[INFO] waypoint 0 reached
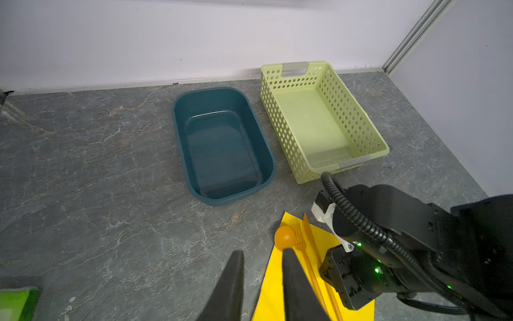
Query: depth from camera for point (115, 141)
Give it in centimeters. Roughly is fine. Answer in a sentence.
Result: Its depth is about 38 cm.
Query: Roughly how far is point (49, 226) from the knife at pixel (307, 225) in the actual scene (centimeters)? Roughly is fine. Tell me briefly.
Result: approx 45 cm
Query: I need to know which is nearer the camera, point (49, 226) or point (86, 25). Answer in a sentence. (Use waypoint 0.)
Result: Point (49, 226) sits closer.
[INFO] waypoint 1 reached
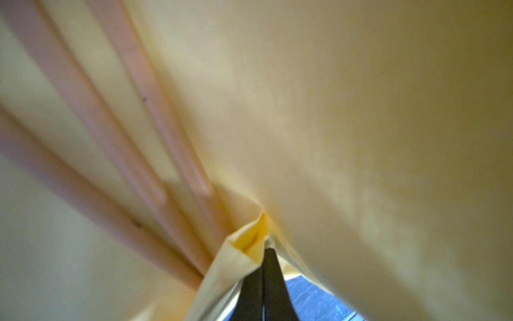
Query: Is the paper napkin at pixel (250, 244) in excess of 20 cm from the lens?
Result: Nope
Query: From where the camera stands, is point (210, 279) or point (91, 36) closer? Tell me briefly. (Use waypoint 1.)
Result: Looks like point (91, 36).
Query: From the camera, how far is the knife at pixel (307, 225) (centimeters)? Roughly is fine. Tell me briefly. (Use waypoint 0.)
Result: About 37 cm from the camera.
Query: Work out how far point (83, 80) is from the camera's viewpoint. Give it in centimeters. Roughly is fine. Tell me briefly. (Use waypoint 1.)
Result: Estimated at 6 cm.
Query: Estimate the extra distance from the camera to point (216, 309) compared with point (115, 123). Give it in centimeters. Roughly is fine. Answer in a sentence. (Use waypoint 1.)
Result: I'd say 2 cm.
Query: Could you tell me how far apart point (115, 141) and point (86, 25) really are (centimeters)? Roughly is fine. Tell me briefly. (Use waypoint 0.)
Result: roughly 22 cm
